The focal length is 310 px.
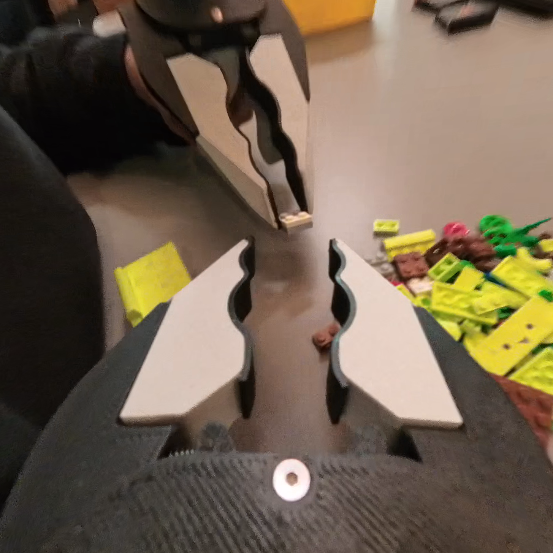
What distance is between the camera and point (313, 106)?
0.986 ft

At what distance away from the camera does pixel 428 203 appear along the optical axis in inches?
8.47

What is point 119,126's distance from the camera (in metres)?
0.281

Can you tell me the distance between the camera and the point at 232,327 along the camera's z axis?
85mm

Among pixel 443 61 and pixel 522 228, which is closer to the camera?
pixel 522 228

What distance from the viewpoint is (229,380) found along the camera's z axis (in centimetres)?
7.1

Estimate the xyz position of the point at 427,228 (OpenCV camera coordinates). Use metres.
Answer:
(0.105, -0.034, 0.204)

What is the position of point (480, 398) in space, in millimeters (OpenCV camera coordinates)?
(44, 26, 65)

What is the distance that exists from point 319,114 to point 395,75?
10.0 cm

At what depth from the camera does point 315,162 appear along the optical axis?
25.7 cm

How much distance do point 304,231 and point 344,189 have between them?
51 mm

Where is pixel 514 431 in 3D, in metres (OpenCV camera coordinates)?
(0.048, 0.031, 0.059)

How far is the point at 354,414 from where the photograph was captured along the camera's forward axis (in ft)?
0.237

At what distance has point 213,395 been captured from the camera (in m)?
0.068

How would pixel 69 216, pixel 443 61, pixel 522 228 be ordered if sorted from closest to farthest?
pixel 522 228
pixel 69 216
pixel 443 61

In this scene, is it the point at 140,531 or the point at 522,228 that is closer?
the point at 140,531

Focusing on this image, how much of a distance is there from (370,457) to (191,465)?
30mm

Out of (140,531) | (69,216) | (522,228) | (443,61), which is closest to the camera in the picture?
(140,531)

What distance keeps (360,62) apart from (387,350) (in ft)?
1.214

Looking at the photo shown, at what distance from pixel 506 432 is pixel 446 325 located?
0.339 feet

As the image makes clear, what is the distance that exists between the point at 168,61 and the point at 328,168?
13.7 centimetres

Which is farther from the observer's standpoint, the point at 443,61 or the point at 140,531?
the point at 443,61

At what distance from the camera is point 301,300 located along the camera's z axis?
0.632 feet
